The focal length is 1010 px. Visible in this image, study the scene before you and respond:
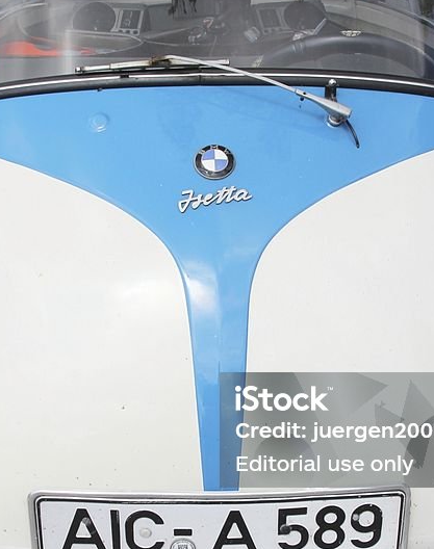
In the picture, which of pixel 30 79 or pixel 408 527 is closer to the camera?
pixel 408 527

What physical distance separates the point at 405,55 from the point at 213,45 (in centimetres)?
54

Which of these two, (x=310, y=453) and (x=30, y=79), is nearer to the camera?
(x=310, y=453)

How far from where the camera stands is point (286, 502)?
2.12 metres

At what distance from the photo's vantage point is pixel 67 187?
2.50m

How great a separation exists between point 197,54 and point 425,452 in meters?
1.28

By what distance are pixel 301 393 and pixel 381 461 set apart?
222mm

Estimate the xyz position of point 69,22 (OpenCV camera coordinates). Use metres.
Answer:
(-0.43, -0.73, 2.90)

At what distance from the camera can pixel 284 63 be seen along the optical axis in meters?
2.76

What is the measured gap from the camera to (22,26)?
2.88 metres

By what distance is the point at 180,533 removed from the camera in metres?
2.12

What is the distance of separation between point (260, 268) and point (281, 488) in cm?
50

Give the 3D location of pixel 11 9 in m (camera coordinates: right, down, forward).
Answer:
(-0.60, -0.77, 2.93)

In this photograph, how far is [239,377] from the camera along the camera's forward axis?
2194 millimetres

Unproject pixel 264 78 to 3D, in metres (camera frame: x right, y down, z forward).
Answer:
(0.13, -0.52, 2.67)

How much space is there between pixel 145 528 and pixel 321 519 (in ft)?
1.21

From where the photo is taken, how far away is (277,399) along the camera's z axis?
2185mm

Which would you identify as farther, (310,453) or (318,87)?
(318,87)

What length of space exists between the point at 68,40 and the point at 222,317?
106 centimetres

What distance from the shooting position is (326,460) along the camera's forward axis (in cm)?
215

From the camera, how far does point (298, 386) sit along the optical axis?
220cm
